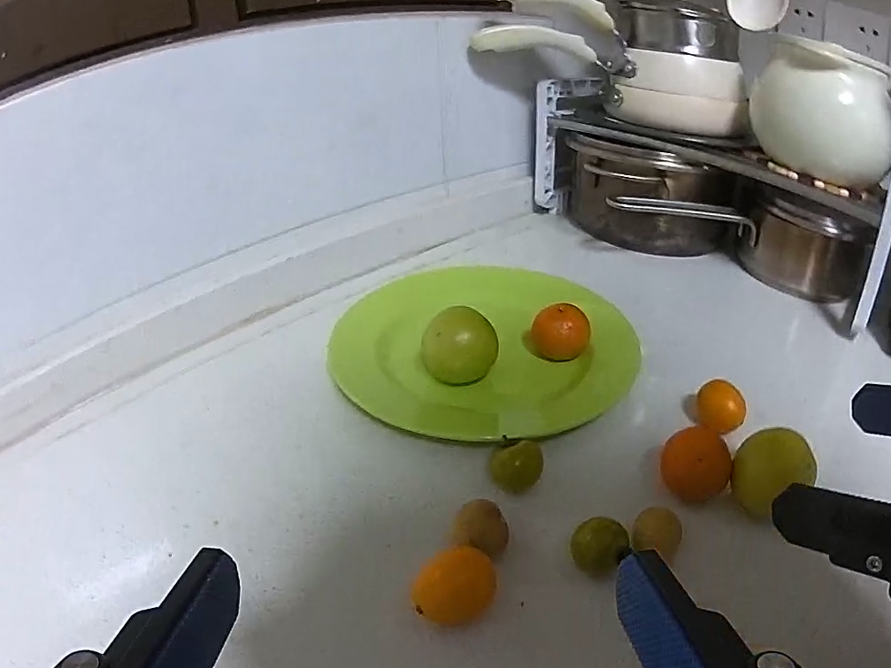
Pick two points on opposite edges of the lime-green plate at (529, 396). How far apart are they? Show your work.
True size ≈ 22.0 cm
Edges: (327, 354), (640, 354)
Size in the image = 640 - 327 = 313 px
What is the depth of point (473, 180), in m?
0.576
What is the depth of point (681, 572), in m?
0.244
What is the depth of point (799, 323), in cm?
42.6
